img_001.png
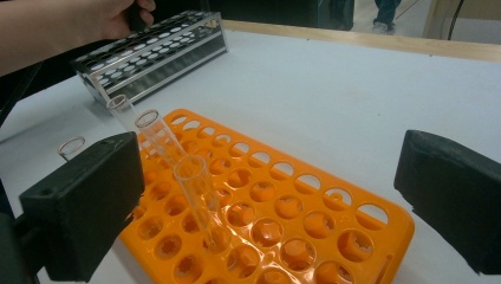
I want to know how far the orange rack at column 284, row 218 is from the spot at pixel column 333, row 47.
36.2 cm or so.
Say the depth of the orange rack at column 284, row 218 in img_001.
The orange rack at column 284, row 218 in img_001 sits about 16.5 cm away.
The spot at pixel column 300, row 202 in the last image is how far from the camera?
The depth is 16.9 cm.
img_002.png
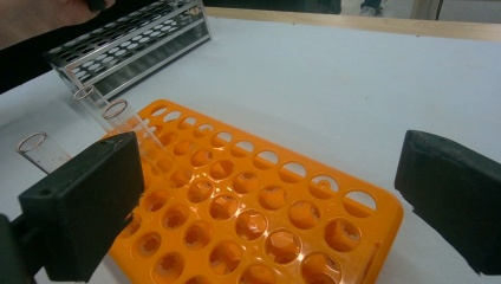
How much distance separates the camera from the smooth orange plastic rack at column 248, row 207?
I'd say 15.7 cm.
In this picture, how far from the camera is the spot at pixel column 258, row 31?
The spot at pixel column 258, row 31 sits about 47.2 cm away.
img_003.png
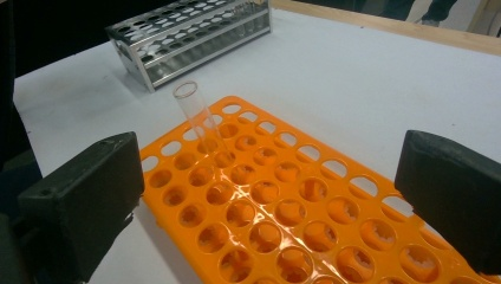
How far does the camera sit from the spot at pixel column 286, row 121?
Close to 29.1 cm.
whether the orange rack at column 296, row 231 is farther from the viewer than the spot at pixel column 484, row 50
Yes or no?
No.
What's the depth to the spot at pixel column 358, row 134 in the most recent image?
Estimated at 26.3 cm.
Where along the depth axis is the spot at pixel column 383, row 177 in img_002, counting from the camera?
Approximately 20.7 cm.
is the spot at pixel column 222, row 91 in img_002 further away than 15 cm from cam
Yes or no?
Yes.
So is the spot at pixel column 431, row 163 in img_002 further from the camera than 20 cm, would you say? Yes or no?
No.
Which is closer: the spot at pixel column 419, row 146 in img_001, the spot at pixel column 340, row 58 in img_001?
The spot at pixel column 419, row 146 in img_001 sits closer.
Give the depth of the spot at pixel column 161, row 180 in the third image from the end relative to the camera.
It's about 20.6 cm away.
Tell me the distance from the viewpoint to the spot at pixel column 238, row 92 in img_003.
That's 34.4 cm.
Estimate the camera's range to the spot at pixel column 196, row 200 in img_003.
It's 17.4 cm away.
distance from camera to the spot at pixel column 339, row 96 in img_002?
About 29.3 cm.
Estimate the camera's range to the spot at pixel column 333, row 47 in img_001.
The depth is 43.6 cm.
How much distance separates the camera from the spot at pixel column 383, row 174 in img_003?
The camera is 22.5 cm from the spot at pixel column 383, row 174 in img_003.
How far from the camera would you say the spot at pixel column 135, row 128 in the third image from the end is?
About 19.2 cm.
